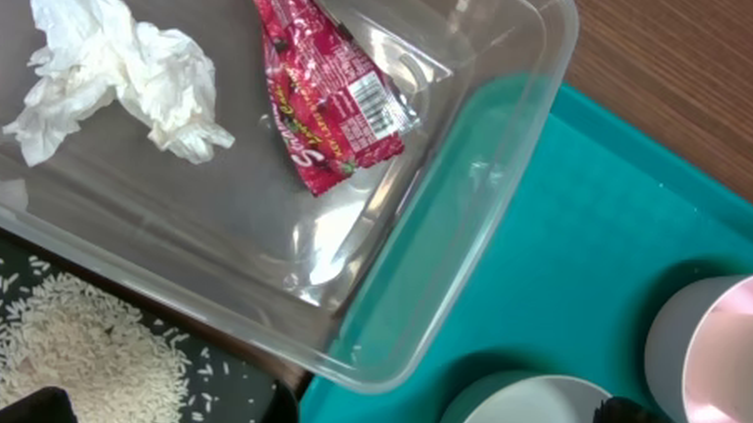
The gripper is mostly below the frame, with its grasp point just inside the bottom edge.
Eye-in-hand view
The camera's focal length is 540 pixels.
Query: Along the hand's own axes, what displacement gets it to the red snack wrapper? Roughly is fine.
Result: 0 centimeters right, then 0 centimeters up, then 21 centimeters forward.
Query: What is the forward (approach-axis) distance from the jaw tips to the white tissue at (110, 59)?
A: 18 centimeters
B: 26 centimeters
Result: A
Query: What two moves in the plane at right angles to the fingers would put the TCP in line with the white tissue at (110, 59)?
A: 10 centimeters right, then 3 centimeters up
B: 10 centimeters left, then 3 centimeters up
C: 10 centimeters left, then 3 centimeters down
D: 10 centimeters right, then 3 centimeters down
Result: B
